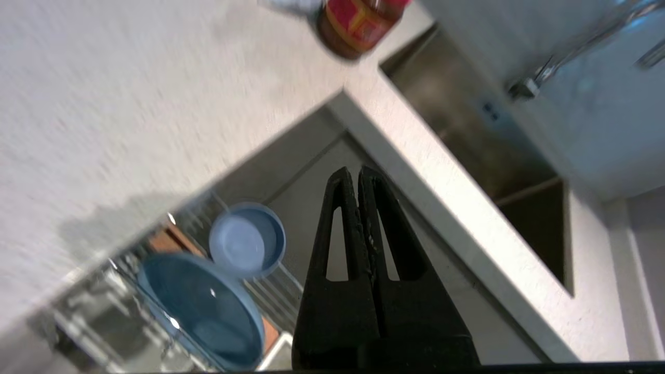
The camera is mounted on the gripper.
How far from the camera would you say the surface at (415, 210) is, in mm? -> 489
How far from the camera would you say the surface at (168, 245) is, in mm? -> 502
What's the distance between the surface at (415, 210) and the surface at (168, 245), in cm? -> 36.9
